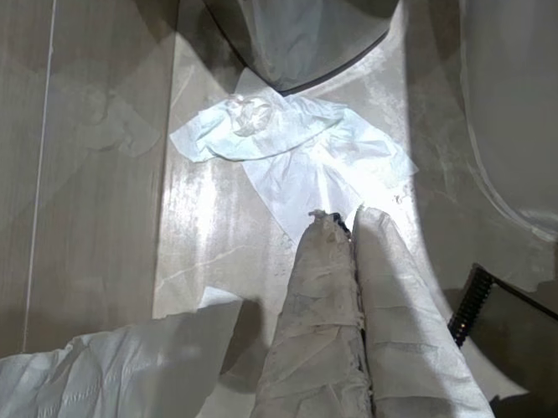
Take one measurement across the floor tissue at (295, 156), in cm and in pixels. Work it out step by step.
Real span ≈ 13.7 cm
Endpoints: (262, 200), (336, 104)
Span in pixels = √((336 - 262)² + (200 - 104)²) = 121 px
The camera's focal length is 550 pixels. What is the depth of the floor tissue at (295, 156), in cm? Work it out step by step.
Distance = focal length × real span / span in pixels = 550 × 13.7 / 121 = 62.3 cm
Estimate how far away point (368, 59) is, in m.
0.625
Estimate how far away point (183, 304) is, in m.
0.618
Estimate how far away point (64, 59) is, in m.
0.371
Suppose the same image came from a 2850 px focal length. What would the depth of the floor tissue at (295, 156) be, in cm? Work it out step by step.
Distance = focal length × real span / span in pixels = 2850 × 13.7 / 121 = 322.7 cm
